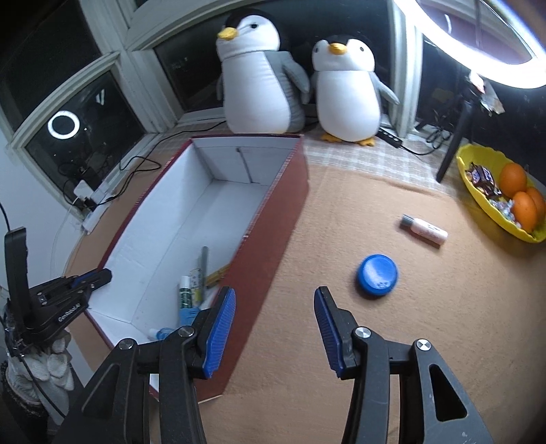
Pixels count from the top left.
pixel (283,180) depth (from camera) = 210 millimetres
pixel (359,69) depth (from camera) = 237 millimetres
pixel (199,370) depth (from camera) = 63 millimetres
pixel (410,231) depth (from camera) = 246 millimetres
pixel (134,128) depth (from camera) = 542 millimetres
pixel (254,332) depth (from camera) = 227 millimetres
